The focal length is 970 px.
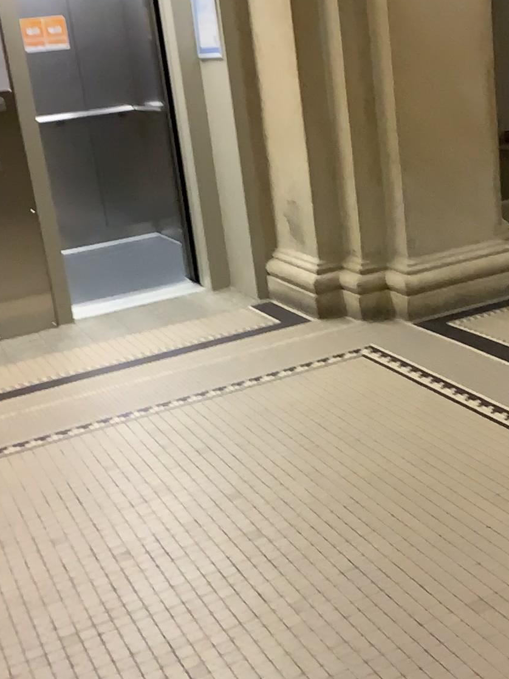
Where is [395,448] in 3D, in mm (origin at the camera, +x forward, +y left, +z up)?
(3244, -472, -364)

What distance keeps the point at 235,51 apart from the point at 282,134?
0.52 m

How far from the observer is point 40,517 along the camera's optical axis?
312 centimetres

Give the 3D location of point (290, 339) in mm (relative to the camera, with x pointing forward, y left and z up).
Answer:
(4432, -167, 2)

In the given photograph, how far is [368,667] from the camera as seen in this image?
2189mm

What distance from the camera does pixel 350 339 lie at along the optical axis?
4330 millimetres

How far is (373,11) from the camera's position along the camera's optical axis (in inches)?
168

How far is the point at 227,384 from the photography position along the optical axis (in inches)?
159

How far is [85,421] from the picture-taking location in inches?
153

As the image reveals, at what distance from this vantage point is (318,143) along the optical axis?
4686mm

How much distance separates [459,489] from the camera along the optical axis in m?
2.92

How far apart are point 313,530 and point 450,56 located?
8.54 feet

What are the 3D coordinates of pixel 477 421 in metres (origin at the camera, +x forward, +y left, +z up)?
(3.37, -0.78, -0.29)

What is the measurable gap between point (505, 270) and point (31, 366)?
7.70 ft

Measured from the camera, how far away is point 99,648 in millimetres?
2395

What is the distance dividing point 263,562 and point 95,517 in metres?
0.66
